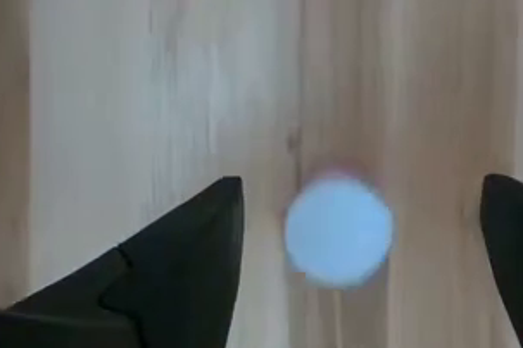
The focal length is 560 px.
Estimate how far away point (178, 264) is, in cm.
7.1
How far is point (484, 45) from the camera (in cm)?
19.8
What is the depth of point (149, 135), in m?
0.202
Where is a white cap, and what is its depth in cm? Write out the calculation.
Pixel: (337, 228)
Opposite edges: (307, 278), (369, 184)
Span in pixels = sqrt((369 - 307)^2 + (278 - 184)^2) = 113 px
Real span: about 2.8 cm
Depth = focal length * real span / span in pixels = 560 * 2.8 / 113 = 13.9 cm
